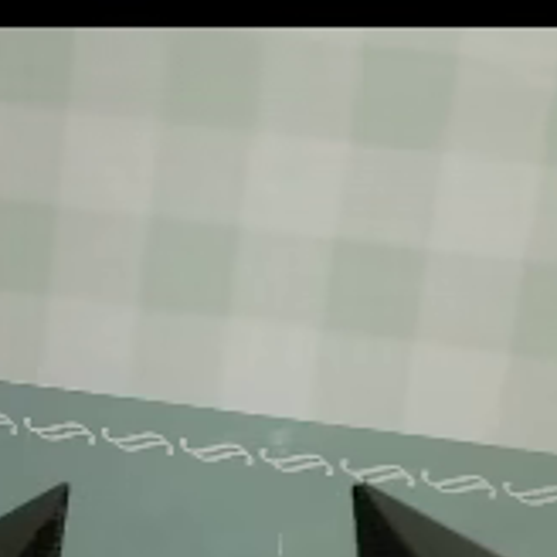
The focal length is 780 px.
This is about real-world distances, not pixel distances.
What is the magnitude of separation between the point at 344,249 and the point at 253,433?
88 millimetres

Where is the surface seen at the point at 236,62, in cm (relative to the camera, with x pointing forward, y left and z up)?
(33.6, 1.8, 9.0)

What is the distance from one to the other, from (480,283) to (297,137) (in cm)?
9.9

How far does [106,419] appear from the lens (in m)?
0.333

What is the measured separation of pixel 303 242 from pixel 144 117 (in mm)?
86

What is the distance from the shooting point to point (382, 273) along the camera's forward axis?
13.32 inches

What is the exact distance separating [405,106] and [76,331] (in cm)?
16.9

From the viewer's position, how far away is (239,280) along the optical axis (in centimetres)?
33.5

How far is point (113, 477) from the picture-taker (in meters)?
0.333

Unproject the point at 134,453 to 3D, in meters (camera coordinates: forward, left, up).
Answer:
(0.334, 0.063, -0.077)

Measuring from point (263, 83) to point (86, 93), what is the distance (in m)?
0.075

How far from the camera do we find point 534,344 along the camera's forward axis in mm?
341

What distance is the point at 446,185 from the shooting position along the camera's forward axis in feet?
1.116

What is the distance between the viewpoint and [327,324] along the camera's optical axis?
33.7 cm

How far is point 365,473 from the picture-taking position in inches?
13.31

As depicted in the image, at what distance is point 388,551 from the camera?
0.168 meters

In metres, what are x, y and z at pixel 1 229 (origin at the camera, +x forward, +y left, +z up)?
(0.331, 0.119, 0.022)
